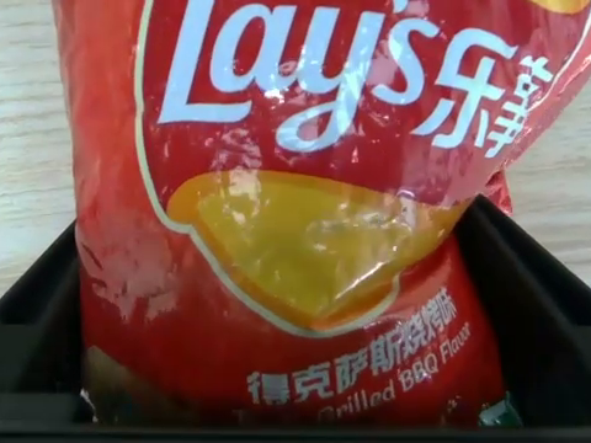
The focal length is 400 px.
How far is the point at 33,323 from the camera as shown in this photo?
7.3 cm

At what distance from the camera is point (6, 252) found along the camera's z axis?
0.12 metres

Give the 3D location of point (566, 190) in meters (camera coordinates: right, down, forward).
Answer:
(0.097, -0.011, 0.154)

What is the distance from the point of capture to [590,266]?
0.16 metres

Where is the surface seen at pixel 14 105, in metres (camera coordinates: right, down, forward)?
(-0.086, -0.036, 0.116)

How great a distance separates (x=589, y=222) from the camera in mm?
158

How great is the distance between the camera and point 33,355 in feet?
0.22

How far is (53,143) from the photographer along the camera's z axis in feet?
0.39

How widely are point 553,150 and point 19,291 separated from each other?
169 millimetres

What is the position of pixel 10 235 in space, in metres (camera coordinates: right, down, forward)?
(-0.091, 0.005, 0.122)

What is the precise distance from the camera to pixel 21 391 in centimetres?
6.2

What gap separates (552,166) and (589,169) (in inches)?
0.58

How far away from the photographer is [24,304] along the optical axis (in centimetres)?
7.6

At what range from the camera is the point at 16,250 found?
12.3 centimetres

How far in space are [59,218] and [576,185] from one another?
0.590 ft
